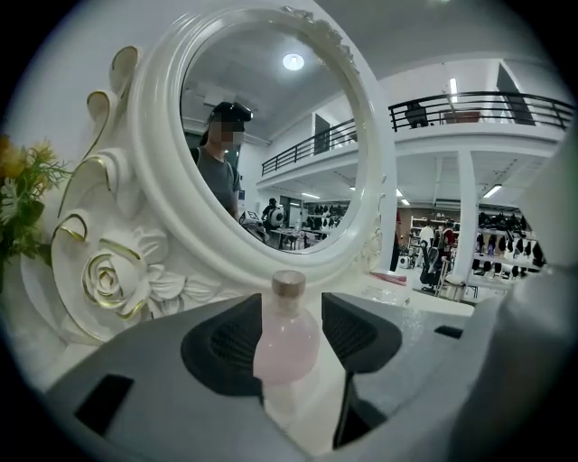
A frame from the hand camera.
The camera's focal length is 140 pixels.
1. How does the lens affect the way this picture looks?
It is a wide fisheye view, with curved lines and dark corners.
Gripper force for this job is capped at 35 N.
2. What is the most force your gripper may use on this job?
35 N
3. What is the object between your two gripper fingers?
It is a small bottle that looks pink, with a cap on top.
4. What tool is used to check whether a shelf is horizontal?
A spirit level
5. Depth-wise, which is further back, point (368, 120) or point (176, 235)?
point (368, 120)
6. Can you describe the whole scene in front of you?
Your gripper is over a white vanity with an ornate oval mirror, carved flower decoration and a small bottle between the fingers. The mirror reflects a person in a dark cap and dark shirt. Behind is a large bright room with an upper level behind a black railing and shelves full of items.
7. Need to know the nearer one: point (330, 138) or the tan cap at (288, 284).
the tan cap at (288, 284)
